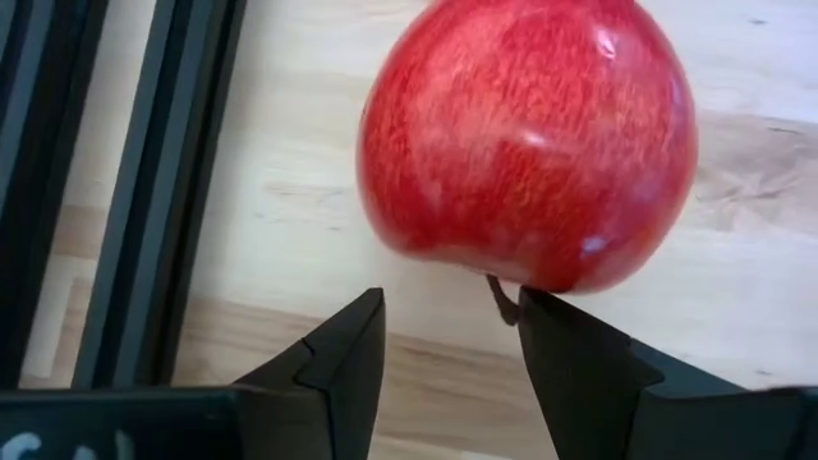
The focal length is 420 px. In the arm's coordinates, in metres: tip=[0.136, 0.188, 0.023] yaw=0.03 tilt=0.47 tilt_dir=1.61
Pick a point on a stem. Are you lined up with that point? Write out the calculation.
Stem: pixel (502, 300)
Spot straight below the gripper: (442, 301)
Offset right in the image ≈ 0.021 m
Offset up in the image ≈ 0.000 m
Image right, in the arm's axes = (cos(yaw), sin(yaw)) = (cos(0.03), sin(0.03)) = (1.000, 0.030)
Image up, in the arm's axes = (-sin(yaw), cos(yaw)) = (-0.030, 1.000)
Move = offset right * image right + offset up * image up = 0.021 * (1.000, 0.030) + 0.000 * (-0.030, 1.000) = (0.021, 0.001) m
Goal = tip + move = (0.136, 0.188) + (0.021, 0.001) = (0.157, 0.189) m
Distance to move = sqrt(0.021^2 + 0.001^2) = 0.021 m
Lined up (within 0.02 m)? 0.021 >= 0.02, so no
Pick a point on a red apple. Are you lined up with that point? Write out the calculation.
Red apple: pixel (531, 134)
Spot straight below the gripper: (442, 301)
Offset right in the image ≈ 0.012 m
Offset up in the image ≈ 0.033 m
Image right, in the arm's axes = (cos(yaw), sin(yaw)) = (cos(0.03), sin(0.03)) = (1.000, 0.030)
Image up, in the arm's axes = (-sin(yaw), cos(yaw)) = (-0.030, 1.000)
Move = offset right * image right + offset up * image up = 0.012 * (1.000, 0.030) + 0.033 * (-0.030, 1.000) = (0.011, 0.033) m
Goal = tip + move = (0.136, 0.188) + (0.011, 0.033) = (0.147, 0.221) m
Distance to move = sqrt(0.011^2 + 0.033^2) = 0.035 m
Lined up (within 0.02 m)? 0.035 >= 0.02, so no
